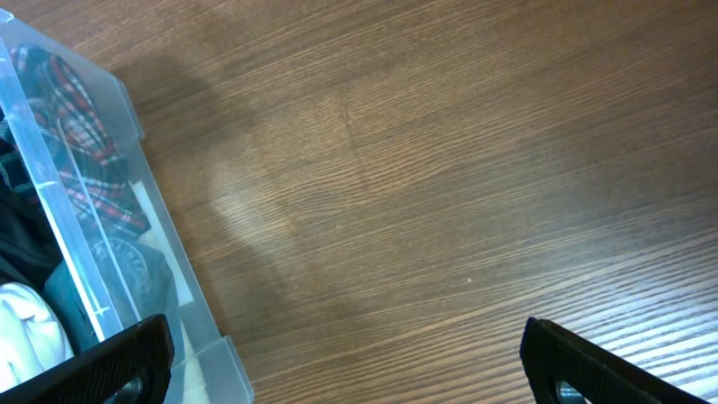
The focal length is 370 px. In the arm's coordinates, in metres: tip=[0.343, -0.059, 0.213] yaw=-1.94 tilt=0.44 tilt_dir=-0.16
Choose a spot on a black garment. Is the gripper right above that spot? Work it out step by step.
Black garment: at (30, 257)
Spot straight below the gripper: (381, 241)
Error right in the image ≈ -0.226 m
Error up in the image ≈ -0.004 m
Image right, in the arm's axes = (cos(yaw), sin(yaw)) = (cos(-1.94), sin(-1.94)) = (-0.361, -0.933)
Image up, in the arm's axes = (-sin(yaw), cos(yaw)) = (0.933, -0.361)
Move = error right * image right + error up * image up = -0.226 * (-0.361, -0.933) + (-0.004) * (0.933, -0.361) = (0.078, 0.212) m
Goal = tip + move = (0.343, -0.059) + (0.078, 0.212) = (0.421, 0.153) m
Distance to move = sqrt(0.078^2 + 0.212^2) = 0.226 m
Lined up (within 0.02 m)? 0.226 >= 0.02, so no
